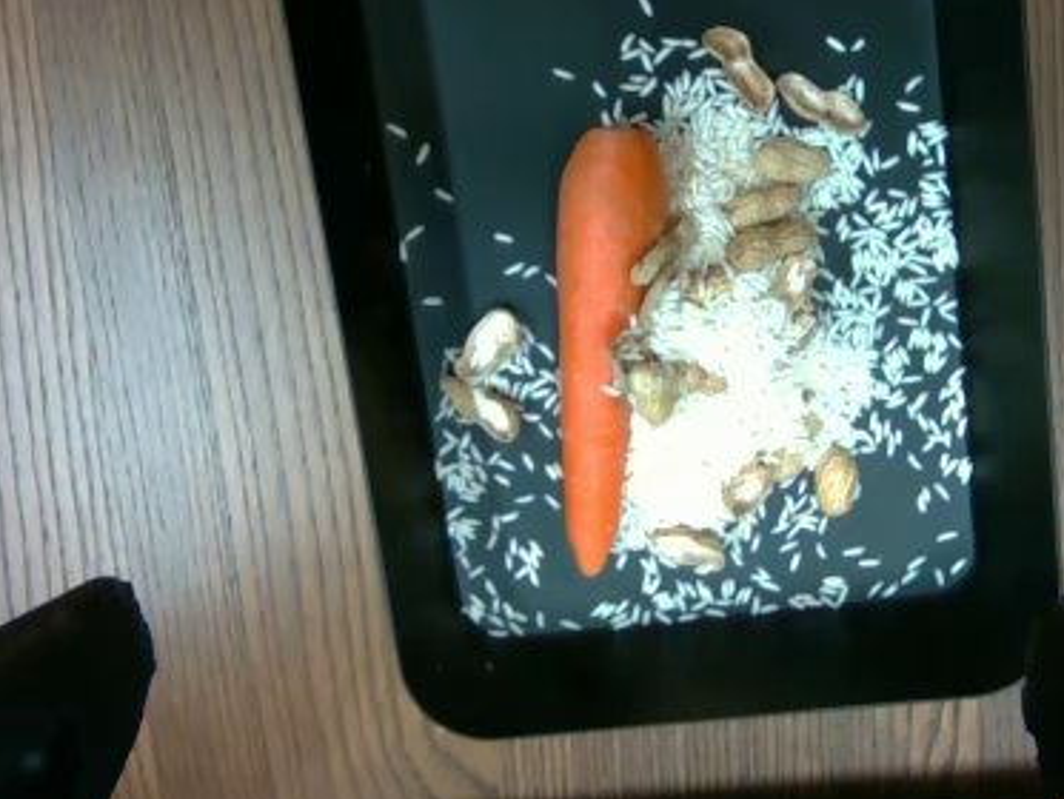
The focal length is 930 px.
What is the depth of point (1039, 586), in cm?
29.1
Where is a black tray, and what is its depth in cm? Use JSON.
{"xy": [934, 646], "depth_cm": 29.5}
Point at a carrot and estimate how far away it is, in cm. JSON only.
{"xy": [617, 186], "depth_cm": 25.5}
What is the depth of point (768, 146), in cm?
27.2
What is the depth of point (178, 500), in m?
0.31
